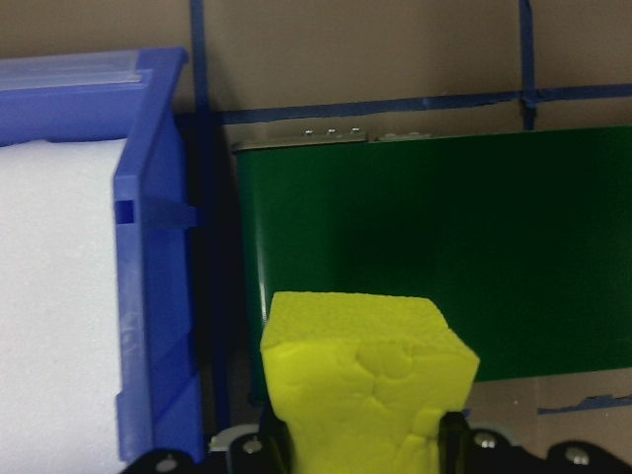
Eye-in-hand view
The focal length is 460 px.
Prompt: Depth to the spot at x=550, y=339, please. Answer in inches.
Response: I'd estimate 10.7 in.

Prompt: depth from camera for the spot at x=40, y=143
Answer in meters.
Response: Approximately 0.302 m.

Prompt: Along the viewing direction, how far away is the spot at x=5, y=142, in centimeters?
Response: I'd say 30.4 cm.

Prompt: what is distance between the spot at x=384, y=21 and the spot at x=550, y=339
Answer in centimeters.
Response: It comes to 24.4 cm.

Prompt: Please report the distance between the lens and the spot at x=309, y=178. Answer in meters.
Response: It's roughly 0.267 m from the lens.

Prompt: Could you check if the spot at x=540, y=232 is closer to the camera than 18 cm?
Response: No

